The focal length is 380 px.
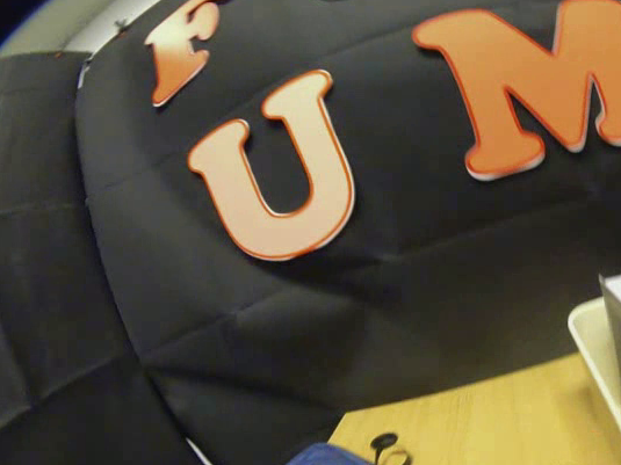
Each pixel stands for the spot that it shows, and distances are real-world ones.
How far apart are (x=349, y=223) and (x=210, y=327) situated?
387mm

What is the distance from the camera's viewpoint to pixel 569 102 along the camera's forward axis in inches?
16.41

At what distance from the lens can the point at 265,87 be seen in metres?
0.617

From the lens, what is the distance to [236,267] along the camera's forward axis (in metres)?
0.723

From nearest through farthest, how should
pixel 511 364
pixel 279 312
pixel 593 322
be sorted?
pixel 593 322 < pixel 511 364 < pixel 279 312

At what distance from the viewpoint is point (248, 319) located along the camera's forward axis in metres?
0.722

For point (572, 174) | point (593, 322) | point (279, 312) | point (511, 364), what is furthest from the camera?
point (279, 312)

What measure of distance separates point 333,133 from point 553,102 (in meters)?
0.333

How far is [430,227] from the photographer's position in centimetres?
55.3

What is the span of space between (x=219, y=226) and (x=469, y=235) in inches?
18.09

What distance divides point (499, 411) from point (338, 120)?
0.602 meters

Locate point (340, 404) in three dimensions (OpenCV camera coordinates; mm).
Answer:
(44, 420, 738)

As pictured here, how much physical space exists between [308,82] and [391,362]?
589 mm

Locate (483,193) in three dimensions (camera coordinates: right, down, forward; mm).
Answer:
(247, -73, 504)

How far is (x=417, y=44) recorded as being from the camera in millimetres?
495

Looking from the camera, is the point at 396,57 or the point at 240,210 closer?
the point at 396,57

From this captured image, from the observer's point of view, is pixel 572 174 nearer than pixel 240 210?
Yes

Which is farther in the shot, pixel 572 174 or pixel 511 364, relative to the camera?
pixel 511 364

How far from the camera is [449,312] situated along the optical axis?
1.899 feet

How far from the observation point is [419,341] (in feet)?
2.029

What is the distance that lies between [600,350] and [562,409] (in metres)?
0.150

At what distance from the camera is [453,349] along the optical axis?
1.955ft

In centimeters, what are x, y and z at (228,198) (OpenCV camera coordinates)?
(-15.7, -7.4, 68.7)
